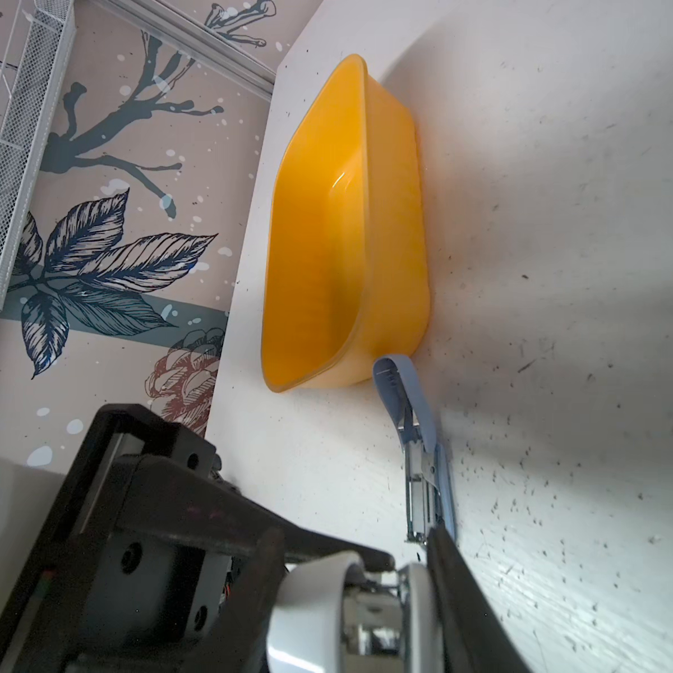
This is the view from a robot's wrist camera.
Question: In the wrist view, how should the gripper be shifted to sit in line with the yellow tray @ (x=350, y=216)?
Answer: Right 0.1 centimeters, up 1.2 centimeters.

Question: How far is the yellow tray beyond where the jaws currently end, along the gripper axis?
Answer: 32.8 centimeters.

